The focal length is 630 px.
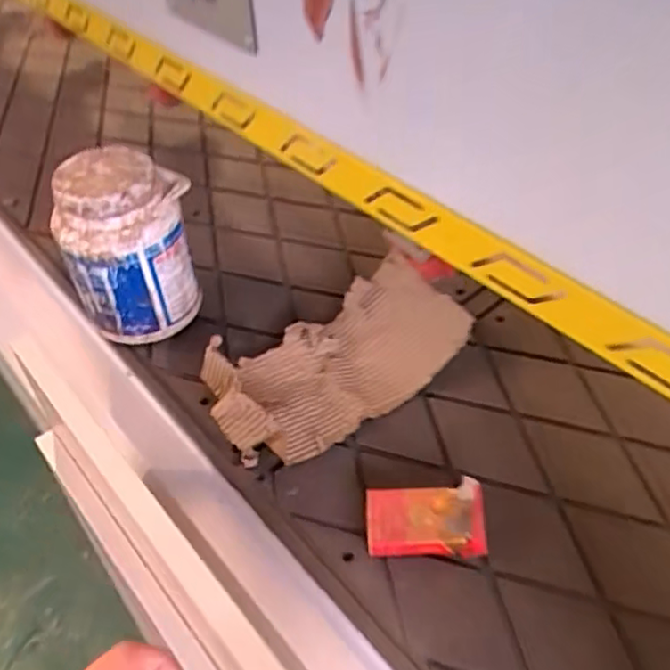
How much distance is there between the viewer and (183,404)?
0.716 meters

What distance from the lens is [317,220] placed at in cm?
96.3

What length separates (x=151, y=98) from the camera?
3.513 feet

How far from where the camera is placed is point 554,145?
1.823ft

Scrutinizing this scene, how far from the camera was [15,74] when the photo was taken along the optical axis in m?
1.179

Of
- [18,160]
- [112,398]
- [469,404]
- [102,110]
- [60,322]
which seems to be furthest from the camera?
[102,110]

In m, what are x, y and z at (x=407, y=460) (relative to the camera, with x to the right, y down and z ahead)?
(0.075, 0.129, 0.652)

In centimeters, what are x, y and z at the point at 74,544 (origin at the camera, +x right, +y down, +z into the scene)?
(-58.6, 47.2, 142.6)

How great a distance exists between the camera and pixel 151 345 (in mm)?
749

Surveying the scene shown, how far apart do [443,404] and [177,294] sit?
326 mm

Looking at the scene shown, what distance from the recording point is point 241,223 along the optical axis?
2.973ft

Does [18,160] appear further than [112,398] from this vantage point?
Yes

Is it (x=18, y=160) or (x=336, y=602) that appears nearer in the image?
(x=336, y=602)

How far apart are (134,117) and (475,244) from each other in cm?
81.8

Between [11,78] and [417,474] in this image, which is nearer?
[417,474]

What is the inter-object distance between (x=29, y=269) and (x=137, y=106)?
0.387 metres

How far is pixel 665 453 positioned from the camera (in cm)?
65.3

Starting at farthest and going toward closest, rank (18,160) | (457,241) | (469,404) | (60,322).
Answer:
1. (18,160)
2. (60,322)
3. (469,404)
4. (457,241)

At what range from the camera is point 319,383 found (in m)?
0.708

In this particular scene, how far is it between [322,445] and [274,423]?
0.196 feet

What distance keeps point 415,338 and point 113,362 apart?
1.223 feet

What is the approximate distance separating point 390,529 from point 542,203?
0.373m

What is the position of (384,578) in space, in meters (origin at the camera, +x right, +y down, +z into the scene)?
(0.044, 0.219, 0.569)
